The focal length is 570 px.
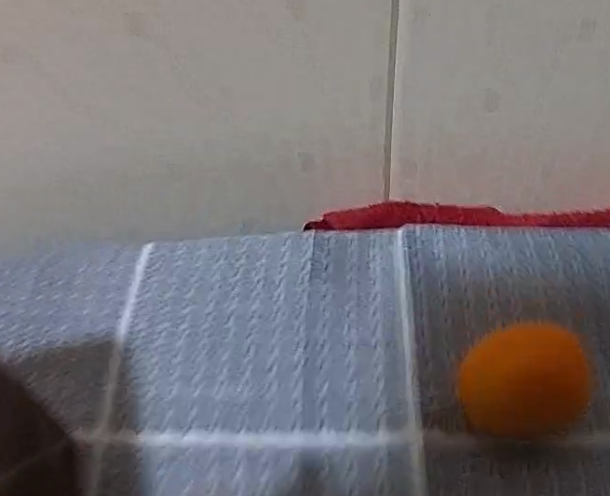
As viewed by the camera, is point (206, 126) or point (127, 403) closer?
point (127, 403)

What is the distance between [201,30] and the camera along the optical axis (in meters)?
0.199

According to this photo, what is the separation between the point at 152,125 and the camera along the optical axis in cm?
23.0

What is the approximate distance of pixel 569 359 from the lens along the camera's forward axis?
14.5 cm

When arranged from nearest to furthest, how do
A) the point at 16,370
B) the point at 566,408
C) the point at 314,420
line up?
the point at 566,408 < the point at 314,420 < the point at 16,370

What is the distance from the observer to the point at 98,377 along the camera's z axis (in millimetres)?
194

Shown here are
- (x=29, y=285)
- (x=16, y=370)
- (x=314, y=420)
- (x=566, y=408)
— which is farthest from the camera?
(x=29, y=285)

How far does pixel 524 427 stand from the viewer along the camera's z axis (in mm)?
141

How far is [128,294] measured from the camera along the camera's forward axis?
218 millimetres

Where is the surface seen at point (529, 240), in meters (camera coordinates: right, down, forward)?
(0.088, -0.004, 0.213)

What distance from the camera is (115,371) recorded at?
0.195 meters

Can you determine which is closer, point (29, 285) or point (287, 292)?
point (287, 292)

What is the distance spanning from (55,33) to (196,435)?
158 millimetres

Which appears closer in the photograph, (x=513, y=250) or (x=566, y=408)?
(x=566, y=408)

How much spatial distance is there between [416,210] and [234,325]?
0.101 meters

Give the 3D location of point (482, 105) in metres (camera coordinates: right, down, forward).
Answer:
(0.067, -0.057, 0.213)

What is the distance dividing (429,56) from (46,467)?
188mm

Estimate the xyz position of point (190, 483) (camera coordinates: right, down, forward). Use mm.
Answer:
(-38, 69, 164)

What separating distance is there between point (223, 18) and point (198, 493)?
157 millimetres

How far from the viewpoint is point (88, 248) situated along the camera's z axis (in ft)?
0.789

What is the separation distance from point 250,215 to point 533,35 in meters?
0.145

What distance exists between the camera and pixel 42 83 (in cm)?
21.4

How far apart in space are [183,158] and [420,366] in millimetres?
134
